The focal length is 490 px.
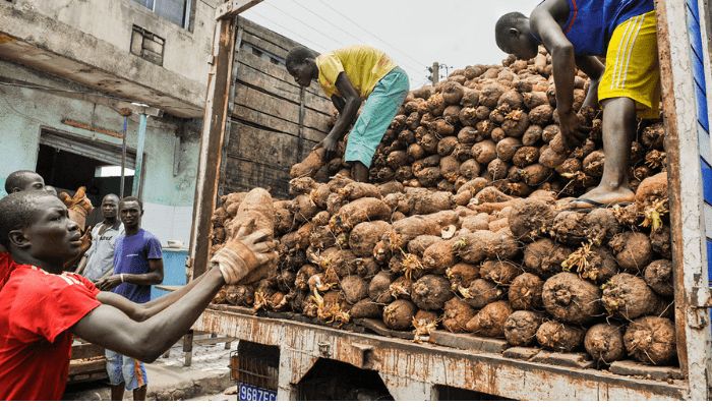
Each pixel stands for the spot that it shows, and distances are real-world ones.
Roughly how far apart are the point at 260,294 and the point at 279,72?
2.49 m

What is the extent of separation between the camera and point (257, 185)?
450cm

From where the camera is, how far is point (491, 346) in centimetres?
222

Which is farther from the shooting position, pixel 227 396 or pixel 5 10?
pixel 5 10

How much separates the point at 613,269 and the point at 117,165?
38.4ft

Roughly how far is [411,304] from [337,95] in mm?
2916

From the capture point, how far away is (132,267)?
486 centimetres

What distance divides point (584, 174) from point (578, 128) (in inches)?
12.0

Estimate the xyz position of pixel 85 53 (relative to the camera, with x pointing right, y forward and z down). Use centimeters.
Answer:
(-535, 979, -297)

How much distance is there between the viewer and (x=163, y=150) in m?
12.4

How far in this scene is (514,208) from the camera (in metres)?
2.45

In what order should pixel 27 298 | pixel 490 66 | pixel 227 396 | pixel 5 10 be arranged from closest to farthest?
pixel 27 298
pixel 490 66
pixel 227 396
pixel 5 10

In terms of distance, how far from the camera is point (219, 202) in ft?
13.3

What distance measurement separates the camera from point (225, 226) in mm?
3816

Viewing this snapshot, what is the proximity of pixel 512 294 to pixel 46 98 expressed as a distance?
1063 centimetres

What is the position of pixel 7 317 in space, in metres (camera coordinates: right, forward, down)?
(-1.16, 1.64, 0.38)

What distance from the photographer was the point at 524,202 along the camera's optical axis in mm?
2426

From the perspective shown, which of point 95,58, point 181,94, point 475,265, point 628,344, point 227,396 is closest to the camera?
point 628,344

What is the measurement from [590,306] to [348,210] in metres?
1.50

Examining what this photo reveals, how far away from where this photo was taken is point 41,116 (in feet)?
32.4

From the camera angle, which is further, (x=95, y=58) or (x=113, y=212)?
(x=95, y=58)

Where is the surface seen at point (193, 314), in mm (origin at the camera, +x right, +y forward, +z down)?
(-543, 1655, 373)

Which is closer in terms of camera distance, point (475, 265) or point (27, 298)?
point (27, 298)
